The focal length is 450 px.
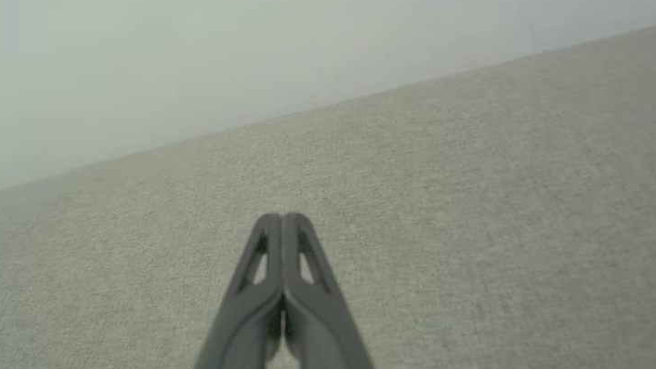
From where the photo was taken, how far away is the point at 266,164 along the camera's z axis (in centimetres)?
36.5

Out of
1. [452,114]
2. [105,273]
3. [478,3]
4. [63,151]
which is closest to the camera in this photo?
[105,273]

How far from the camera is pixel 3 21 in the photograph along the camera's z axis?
1.920 ft

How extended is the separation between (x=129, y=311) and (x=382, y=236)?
15.8 cm

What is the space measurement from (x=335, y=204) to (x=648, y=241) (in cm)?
16.1

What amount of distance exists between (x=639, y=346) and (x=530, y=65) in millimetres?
288

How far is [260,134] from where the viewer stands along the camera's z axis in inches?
16.70

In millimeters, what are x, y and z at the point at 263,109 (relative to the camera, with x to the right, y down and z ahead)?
(-92, -107, 634)

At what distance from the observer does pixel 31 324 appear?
0.269 m

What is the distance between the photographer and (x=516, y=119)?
0.326 meters

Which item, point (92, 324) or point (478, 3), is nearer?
point (92, 324)

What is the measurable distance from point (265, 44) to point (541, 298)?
48.2 cm

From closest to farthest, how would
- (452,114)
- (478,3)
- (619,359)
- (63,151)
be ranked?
1. (619,359)
2. (452,114)
3. (478,3)
4. (63,151)

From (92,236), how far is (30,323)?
0.086 m

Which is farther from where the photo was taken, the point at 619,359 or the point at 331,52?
the point at 331,52

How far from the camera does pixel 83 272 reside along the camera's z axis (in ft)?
0.991

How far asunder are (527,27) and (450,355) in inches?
19.30

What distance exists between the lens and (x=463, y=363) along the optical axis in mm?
185

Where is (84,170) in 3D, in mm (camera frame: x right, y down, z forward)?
(-290, -18, 504)

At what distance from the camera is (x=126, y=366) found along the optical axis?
0.732 feet

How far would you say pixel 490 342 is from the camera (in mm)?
190

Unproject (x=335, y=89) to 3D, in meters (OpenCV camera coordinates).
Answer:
(0.009, -0.129, 0.615)

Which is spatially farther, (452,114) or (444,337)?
(452,114)
